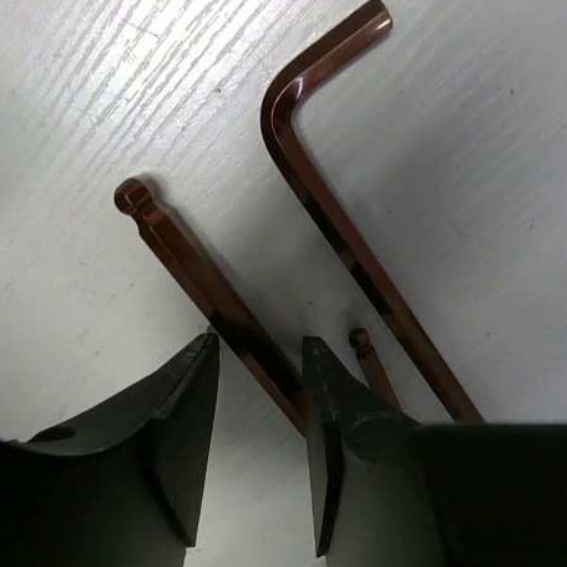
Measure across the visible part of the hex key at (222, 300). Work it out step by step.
Physical size ≈ 1.1 cm
Edge pixels: (205, 314), (233, 292)
Size in the image = √((233 - 205)² + (314 - 292)²) = 36 px
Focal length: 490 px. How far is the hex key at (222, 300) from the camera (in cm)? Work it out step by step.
Distance from the camera = focal length × physical size / size in the image = 490 × 1.1 / 36 = 15.0 cm
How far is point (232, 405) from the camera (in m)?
0.161
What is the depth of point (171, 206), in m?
0.134
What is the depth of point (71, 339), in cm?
15.2
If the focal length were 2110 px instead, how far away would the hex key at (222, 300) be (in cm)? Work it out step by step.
Distance from the camera = focal length × physical size / size in the image = 2110 × 1.1 / 36 = 64.5 cm
